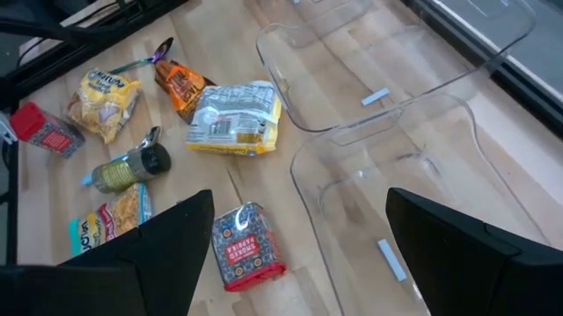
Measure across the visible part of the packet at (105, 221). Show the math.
Real span ≈ 13.2 cm
Opposite edges: (71, 242), (149, 197)
Span in the image = √((149 - 71)² + (242 - 197)²) = 90 px
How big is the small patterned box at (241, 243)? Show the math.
Real span ≈ 8.4 cm
Opposite edges: (229, 211), (257, 283)
Span in the image = √((257 - 229)² + (283 - 211)²) = 77 px
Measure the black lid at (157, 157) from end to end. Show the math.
Real span ≈ 3.8 cm
Opposite edges: (142, 164), (168, 154)
Span in the image = √((168 - 142)² + (164 - 154)²) = 28 px
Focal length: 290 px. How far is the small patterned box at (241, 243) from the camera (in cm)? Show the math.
Distance from the camera = focal length × real span / span in the image = 290 × 8.4 / 77 = 31.6 cm
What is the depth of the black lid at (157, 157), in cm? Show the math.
Distance from the camera = focal length × real span / span in the image = 290 × 3.8 / 28 = 39.4 cm
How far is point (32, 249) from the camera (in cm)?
44.0
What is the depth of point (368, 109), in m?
0.389
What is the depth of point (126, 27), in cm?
58.4
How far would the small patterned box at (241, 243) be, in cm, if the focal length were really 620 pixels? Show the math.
Distance from the camera = focal length × real span / span in the image = 620 × 8.4 / 77 = 67.6 cm
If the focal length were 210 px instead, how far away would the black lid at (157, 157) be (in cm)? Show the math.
Distance from the camera = focal length × real span / span in the image = 210 × 3.8 / 28 = 28.5 cm
